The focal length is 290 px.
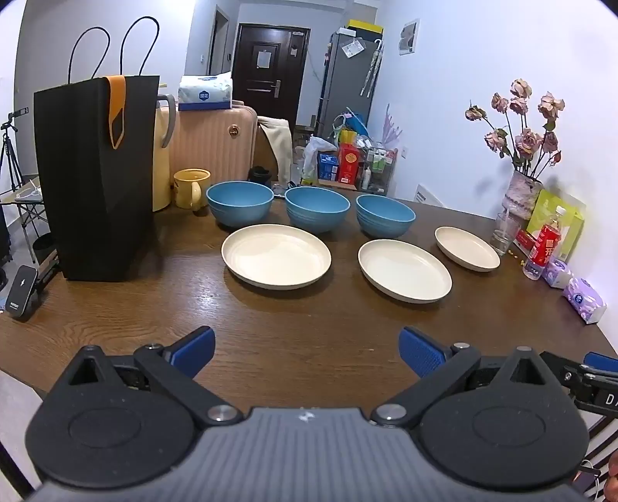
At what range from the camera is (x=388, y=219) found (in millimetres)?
622

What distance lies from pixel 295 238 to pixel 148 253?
305mm

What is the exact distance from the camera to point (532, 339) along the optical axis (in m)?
0.448

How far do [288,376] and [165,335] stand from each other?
18.0 cm

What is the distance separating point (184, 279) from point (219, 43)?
4.419m

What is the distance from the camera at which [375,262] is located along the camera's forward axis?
0.589 metres

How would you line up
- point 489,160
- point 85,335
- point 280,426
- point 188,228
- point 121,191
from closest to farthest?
point 280,426 < point 85,335 < point 121,191 < point 188,228 < point 489,160

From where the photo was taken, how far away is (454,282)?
583mm

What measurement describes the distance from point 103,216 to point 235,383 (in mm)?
311

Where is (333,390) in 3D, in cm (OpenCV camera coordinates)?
(3.1, 16.7, 33.6)

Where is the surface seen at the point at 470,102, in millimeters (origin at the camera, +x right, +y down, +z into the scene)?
(893, -861, 1245)

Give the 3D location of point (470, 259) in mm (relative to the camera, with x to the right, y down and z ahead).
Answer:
(430, 5, 683)

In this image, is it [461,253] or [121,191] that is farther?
[461,253]

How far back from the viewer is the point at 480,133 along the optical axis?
3.890ft

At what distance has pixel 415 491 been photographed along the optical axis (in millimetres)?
35

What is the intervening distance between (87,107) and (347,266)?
0.537 m

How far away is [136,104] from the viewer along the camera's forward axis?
1.275ft

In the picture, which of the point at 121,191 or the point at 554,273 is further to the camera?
the point at 554,273

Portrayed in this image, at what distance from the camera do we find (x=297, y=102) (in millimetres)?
4537

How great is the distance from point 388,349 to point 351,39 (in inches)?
133.51

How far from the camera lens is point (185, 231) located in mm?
590

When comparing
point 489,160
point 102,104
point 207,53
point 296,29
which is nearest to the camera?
point 102,104

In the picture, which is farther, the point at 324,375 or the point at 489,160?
the point at 489,160
